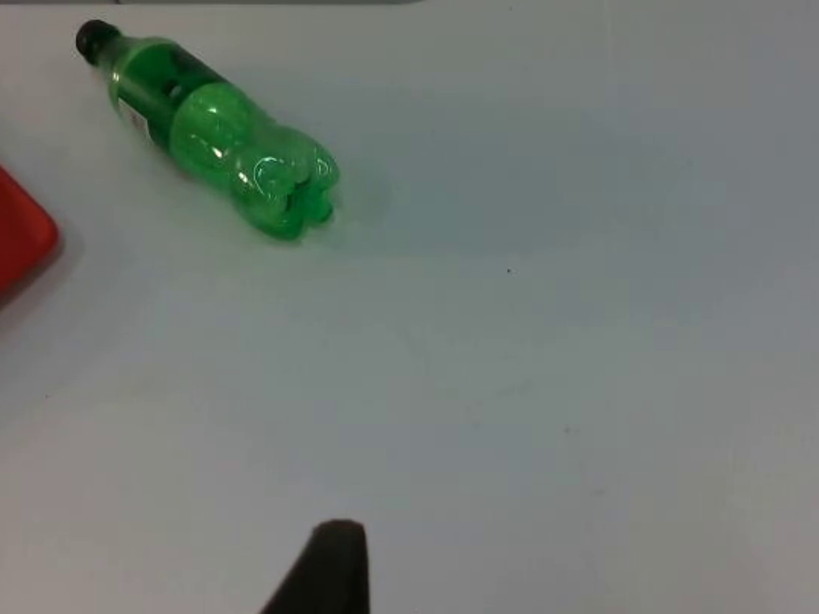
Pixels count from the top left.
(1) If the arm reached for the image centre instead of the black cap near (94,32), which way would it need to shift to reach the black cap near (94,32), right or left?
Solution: left
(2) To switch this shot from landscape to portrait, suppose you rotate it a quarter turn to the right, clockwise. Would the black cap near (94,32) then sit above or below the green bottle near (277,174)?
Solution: above
